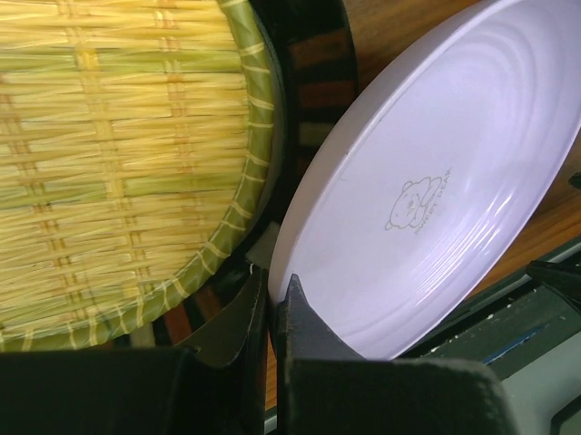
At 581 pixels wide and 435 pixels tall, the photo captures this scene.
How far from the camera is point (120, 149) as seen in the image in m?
0.131

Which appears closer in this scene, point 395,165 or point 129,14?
point 129,14

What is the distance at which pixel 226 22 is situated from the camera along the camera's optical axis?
120 millimetres

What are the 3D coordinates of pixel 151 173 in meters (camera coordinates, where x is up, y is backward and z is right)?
(0.018, -0.138, -0.057)

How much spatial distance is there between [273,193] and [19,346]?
0.407ft

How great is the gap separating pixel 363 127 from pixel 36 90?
0.107 meters

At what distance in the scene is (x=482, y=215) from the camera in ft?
0.727

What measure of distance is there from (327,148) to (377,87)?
22mm

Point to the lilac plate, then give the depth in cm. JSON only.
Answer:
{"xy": [436, 181], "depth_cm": 18.3}

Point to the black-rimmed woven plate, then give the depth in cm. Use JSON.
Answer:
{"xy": [110, 163], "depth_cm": 13.2}

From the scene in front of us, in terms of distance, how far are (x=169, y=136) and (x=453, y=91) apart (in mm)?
116

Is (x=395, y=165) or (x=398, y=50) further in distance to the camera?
(x=398, y=50)

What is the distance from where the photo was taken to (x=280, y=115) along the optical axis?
164 mm

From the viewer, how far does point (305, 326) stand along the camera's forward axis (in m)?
0.088

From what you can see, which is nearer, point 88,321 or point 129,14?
point 129,14

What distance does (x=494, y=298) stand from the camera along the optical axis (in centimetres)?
33.2

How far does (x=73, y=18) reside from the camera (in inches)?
4.33

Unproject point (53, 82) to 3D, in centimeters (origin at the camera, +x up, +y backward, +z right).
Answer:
(4.6, -11.6, -8.1)

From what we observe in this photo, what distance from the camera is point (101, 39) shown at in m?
0.115
